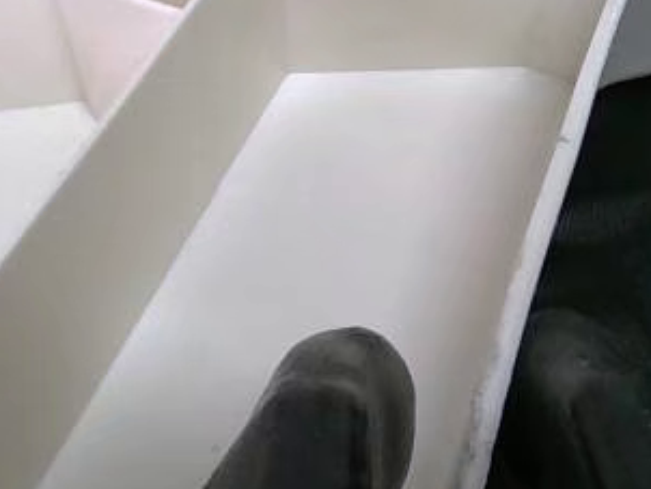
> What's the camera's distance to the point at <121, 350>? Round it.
6 in.
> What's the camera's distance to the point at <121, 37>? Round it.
7 in.
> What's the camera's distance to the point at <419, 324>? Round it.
6 in.
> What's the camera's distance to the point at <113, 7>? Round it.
7 in.
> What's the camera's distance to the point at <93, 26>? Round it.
7 in.
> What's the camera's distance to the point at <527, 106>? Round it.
7 in.
